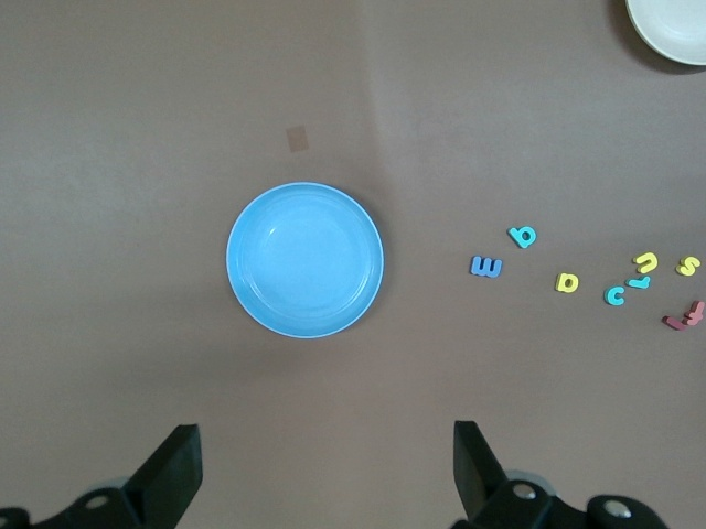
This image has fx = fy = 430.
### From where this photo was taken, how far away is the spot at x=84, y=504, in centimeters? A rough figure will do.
Close to 10 cm.

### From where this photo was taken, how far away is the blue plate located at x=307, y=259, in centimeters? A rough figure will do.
Close to 56 cm.

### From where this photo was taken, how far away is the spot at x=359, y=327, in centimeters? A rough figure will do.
Close to 57 cm.

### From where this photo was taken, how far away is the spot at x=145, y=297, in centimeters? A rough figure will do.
Close to 57 cm.

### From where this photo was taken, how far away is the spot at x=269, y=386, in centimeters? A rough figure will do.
Close to 59 cm.

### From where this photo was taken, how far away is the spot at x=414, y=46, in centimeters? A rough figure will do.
Close to 52 cm.

